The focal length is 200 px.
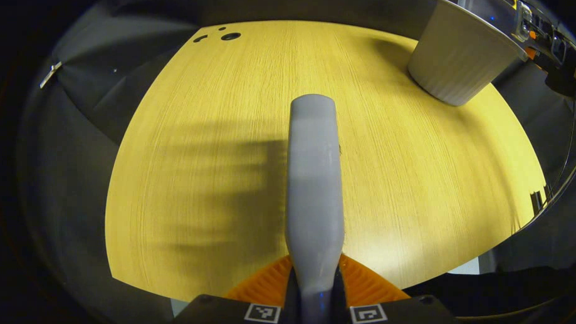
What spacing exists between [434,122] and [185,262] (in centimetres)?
46.2

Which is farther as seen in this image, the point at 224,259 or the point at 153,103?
the point at 153,103

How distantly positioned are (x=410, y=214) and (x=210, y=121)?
31.8cm

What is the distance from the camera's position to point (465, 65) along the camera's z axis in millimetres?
208

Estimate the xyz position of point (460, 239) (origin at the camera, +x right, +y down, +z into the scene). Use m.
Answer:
(0.248, 0.132, 0.191)

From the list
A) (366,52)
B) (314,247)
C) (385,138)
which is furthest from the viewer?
(366,52)

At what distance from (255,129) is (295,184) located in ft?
0.587

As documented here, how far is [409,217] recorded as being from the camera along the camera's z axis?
0.703 feet

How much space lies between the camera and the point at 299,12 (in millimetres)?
435

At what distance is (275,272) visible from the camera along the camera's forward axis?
10.9cm

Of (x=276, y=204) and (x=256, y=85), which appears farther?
(x=256, y=85)

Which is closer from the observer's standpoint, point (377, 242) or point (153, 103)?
point (377, 242)

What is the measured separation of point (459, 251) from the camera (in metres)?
0.183

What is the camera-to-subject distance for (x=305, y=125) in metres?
0.133

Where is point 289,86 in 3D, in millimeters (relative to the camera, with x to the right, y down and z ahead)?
(-1, -145, 316)

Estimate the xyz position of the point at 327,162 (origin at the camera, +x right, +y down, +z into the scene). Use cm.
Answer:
(2.4, 0.0, 12.0)

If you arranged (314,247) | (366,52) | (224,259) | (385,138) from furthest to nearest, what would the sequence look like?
(366,52) → (385,138) → (224,259) → (314,247)

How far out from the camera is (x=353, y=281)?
3.65 inches

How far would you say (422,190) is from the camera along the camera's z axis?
23.1 centimetres

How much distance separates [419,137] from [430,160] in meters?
0.048

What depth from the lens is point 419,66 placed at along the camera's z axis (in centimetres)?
30.9

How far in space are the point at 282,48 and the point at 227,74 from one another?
0.479ft

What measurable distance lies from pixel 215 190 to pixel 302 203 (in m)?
0.158
